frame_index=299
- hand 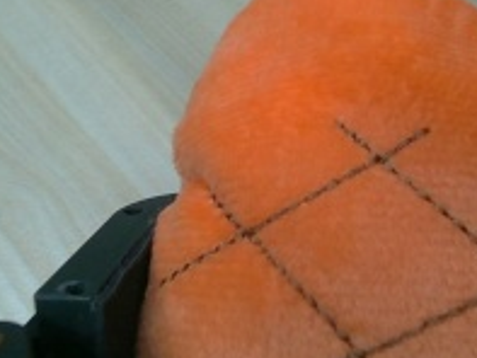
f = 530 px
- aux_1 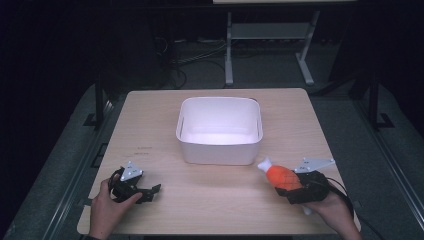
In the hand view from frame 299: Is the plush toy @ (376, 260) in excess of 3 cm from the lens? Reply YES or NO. YES
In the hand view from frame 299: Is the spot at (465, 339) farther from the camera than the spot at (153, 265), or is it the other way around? The spot at (153, 265)
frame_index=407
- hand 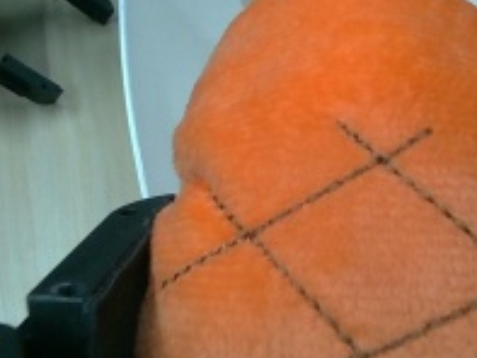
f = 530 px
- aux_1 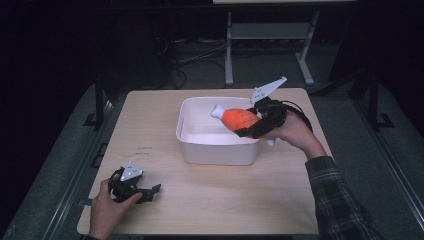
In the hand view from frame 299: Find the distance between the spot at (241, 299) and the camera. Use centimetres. 6.4 cm
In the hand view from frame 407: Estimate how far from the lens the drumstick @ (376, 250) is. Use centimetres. 6.1 cm
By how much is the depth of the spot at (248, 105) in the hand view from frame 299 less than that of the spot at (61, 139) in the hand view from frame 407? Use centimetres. 29.5 cm
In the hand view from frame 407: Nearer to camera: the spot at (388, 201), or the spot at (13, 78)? The spot at (388, 201)
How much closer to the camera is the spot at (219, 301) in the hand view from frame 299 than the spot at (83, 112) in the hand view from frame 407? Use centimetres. 31.2 cm
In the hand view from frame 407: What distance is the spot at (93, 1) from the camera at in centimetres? 40.2 cm
